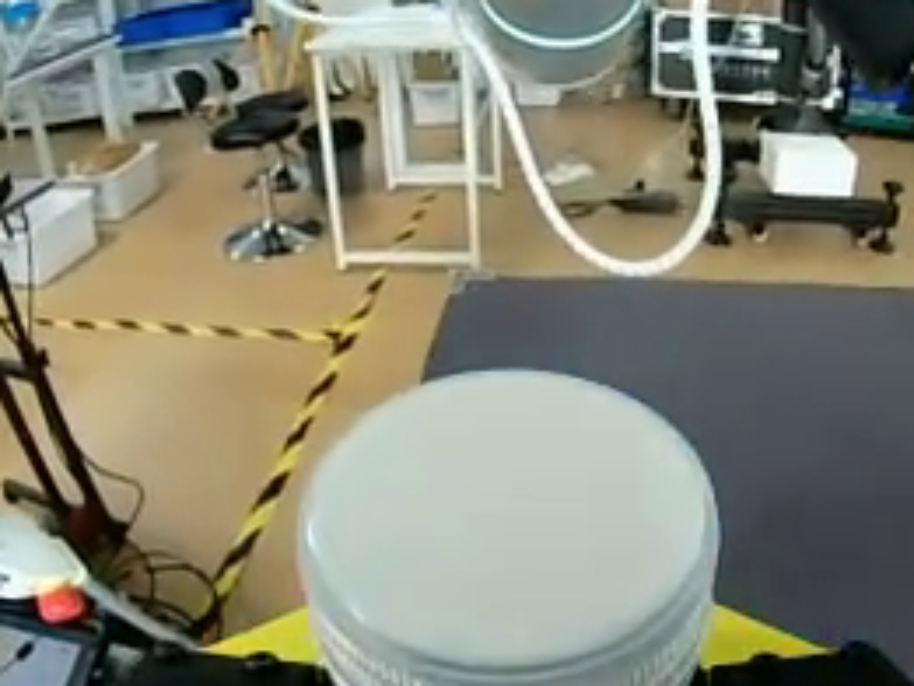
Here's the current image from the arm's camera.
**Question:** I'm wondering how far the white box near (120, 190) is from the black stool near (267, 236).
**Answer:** 83.4 cm

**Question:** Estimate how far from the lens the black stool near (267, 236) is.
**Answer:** 243.9 cm

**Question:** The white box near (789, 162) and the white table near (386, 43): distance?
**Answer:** 133.8 cm

